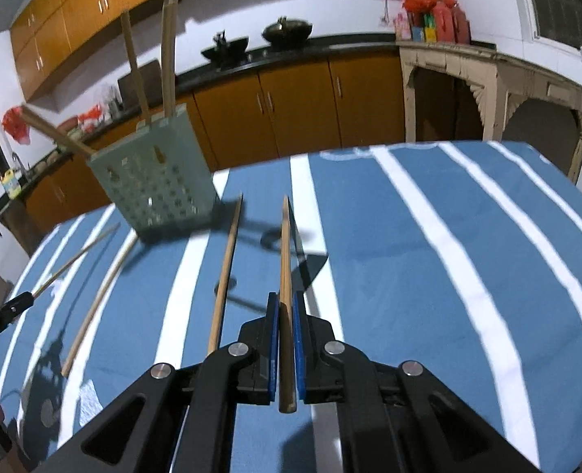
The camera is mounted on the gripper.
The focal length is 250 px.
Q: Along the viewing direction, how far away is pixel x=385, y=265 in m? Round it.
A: 0.21 m
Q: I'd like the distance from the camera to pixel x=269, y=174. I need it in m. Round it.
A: 0.37 m
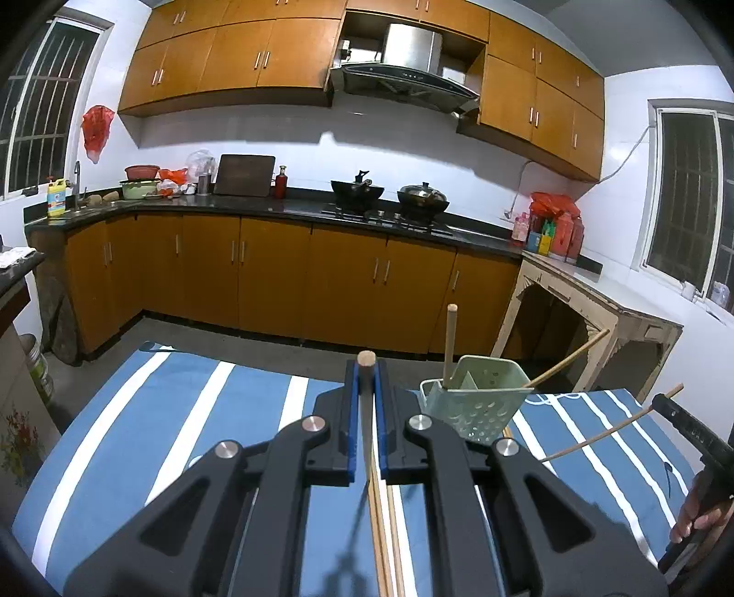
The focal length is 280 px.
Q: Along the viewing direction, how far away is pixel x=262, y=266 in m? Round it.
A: 1.41 m
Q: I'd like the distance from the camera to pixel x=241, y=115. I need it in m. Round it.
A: 1.54 m
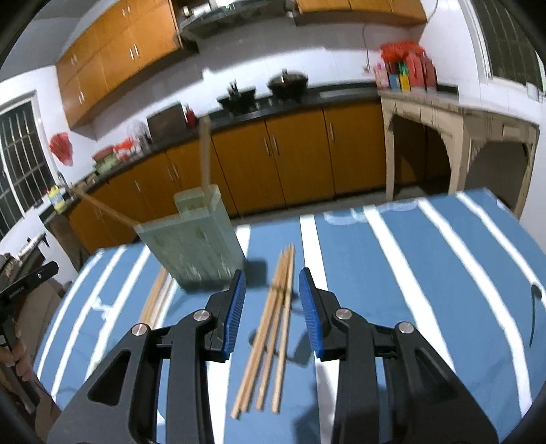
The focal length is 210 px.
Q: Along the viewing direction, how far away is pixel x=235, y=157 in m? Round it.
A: 1.39 m
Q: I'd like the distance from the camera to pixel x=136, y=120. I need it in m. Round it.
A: 1.69 m
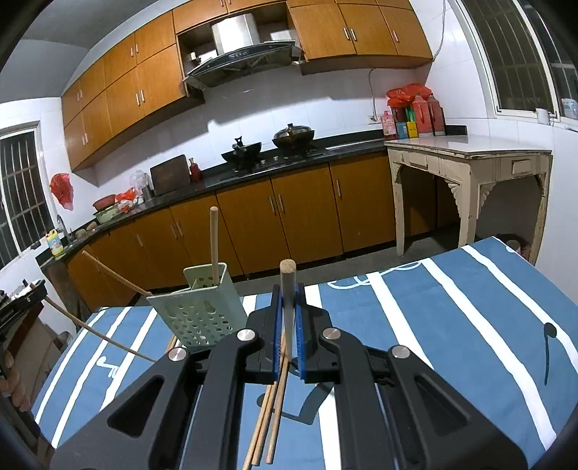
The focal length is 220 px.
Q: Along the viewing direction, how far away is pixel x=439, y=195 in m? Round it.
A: 1.40 m
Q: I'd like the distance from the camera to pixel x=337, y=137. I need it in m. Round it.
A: 1.75 m
